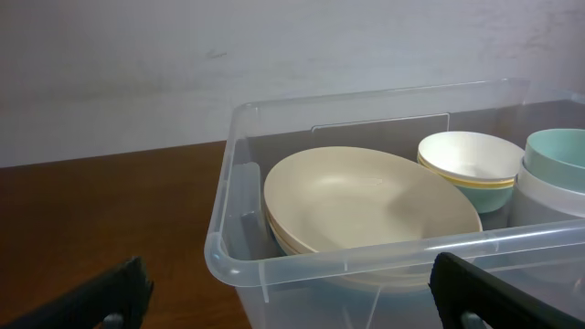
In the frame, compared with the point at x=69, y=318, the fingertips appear higher.
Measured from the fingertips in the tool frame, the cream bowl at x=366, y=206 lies 0.085 m to the right, 0.126 m down and 0.224 m forward.
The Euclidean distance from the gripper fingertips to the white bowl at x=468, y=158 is 0.389 m.
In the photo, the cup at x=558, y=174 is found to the right of the gripper.
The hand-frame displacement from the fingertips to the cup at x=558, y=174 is 0.200 m to the right, 0.032 m down and 0.127 m forward.
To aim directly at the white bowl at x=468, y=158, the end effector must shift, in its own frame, down.
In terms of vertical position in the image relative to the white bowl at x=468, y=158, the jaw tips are further down.
